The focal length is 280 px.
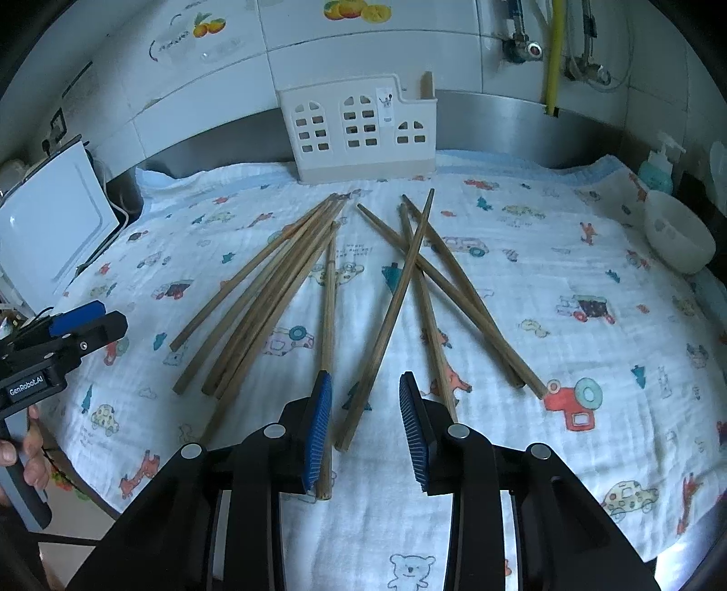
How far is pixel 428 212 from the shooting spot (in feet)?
0.853

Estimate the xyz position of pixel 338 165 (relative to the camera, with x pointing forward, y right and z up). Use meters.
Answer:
(0.331, -0.031, 0.187)

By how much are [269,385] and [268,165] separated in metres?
0.375

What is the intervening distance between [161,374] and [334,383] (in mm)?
141

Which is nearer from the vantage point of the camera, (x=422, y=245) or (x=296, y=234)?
(x=422, y=245)

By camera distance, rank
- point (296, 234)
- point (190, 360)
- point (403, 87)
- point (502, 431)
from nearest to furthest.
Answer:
point (502, 431) < point (190, 360) < point (296, 234) < point (403, 87)

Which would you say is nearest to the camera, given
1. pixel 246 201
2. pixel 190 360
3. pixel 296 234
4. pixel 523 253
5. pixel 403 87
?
pixel 190 360

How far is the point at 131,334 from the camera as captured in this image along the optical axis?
20.6cm

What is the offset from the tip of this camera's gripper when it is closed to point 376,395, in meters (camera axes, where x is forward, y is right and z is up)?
(0.020, 0.007, -0.011)

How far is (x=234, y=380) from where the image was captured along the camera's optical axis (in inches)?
6.41

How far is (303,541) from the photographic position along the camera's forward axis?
9.7 centimetres

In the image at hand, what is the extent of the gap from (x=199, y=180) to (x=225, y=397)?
0.431 meters

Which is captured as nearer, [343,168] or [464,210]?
[464,210]

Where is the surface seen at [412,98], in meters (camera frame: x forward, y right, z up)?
(0.293, 0.067, 0.283)

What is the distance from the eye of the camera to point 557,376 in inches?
5.38

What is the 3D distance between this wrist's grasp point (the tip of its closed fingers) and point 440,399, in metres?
0.045

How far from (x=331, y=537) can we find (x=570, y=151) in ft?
1.938

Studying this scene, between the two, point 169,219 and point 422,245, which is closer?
point 422,245

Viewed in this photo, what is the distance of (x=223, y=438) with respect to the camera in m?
0.138

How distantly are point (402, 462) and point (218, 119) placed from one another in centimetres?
55.1

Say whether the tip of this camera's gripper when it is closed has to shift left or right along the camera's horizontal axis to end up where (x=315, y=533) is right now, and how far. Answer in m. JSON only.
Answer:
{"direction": "left", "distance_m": 0.023}

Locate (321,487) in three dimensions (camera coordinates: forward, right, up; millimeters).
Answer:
(112, -19, -84)

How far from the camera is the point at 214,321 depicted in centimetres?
20.3

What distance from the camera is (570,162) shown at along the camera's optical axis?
13.60 inches

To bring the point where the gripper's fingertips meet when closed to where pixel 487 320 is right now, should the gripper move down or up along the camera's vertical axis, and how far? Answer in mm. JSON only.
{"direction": "up", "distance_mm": 29}

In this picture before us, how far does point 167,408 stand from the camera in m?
0.153

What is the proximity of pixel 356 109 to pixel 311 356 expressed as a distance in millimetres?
282
